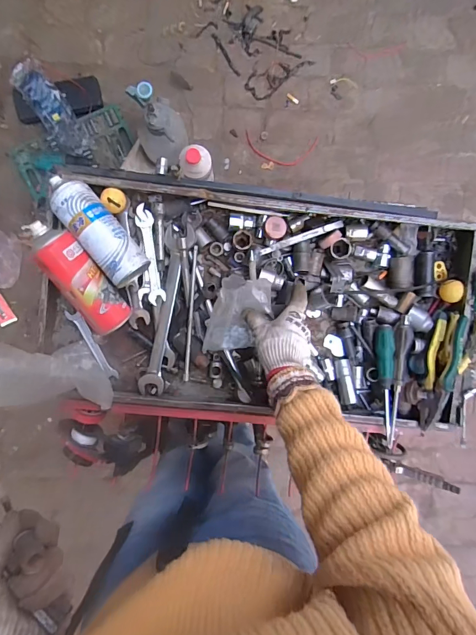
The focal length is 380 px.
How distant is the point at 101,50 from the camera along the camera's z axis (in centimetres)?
124.9

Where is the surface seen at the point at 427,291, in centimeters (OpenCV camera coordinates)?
(32.1, -4.4, 64.5)

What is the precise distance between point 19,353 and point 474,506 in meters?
1.518

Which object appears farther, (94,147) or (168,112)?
(94,147)

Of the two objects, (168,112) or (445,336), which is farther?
(168,112)

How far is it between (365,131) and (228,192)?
88.1cm

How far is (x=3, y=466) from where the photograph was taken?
131.1 centimetres

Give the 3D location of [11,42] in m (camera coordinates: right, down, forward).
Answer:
(-0.734, -0.891, 1.234)

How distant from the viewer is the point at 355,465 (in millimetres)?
398

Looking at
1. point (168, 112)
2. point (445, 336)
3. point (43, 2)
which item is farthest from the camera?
point (43, 2)

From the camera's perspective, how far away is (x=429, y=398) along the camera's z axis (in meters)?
0.606

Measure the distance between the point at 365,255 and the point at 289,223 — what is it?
140mm

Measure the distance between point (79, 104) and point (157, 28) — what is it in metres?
0.357

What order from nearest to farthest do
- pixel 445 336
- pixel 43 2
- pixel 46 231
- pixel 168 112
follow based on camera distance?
1. pixel 46 231
2. pixel 445 336
3. pixel 168 112
4. pixel 43 2

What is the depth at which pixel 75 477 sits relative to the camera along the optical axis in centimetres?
127.4

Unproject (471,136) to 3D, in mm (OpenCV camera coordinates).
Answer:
(759, -587, 1235)

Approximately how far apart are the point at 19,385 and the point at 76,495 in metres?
0.925

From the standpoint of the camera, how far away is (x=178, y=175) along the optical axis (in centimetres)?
57.3

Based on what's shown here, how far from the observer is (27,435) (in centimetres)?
133.1

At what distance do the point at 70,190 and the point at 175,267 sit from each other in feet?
0.613

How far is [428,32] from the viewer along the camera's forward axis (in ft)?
3.882

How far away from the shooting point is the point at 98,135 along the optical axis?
1.235 metres
